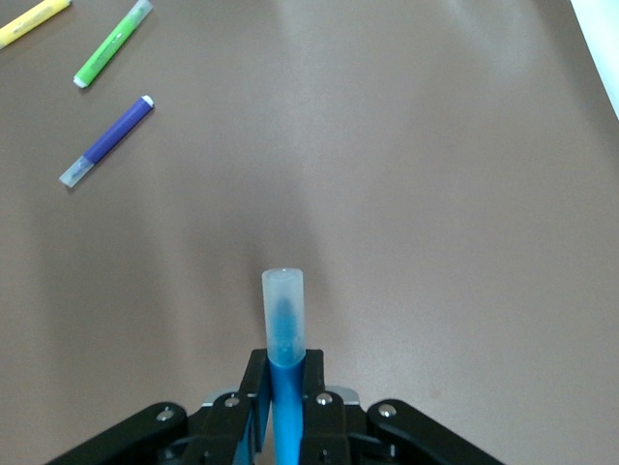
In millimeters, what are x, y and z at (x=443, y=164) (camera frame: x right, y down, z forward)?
(140, -74, 396)

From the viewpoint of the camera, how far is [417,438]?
96 millimetres

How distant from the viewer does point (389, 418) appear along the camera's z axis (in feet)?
0.345

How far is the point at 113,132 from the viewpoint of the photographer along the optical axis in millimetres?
409

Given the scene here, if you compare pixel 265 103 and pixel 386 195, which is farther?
pixel 265 103

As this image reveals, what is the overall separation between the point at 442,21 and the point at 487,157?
0.173 metres

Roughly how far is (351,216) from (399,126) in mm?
115

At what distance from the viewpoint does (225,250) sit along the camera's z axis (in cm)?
38.7

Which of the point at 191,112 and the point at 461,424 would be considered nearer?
the point at 461,424

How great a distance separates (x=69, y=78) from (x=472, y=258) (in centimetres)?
49.9

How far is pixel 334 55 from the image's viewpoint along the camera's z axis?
0.430m

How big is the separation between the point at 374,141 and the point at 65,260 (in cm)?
35.3

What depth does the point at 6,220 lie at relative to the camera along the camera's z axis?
0.406 m

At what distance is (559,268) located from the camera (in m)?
0.368

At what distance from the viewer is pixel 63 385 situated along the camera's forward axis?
367mm

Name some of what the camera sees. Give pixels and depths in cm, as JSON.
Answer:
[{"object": "blue marker", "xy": [285, 325], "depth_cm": 14.0}]

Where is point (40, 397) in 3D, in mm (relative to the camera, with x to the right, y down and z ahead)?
(-268, 161, 365)

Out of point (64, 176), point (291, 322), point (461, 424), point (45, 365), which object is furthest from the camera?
point (64, 176)
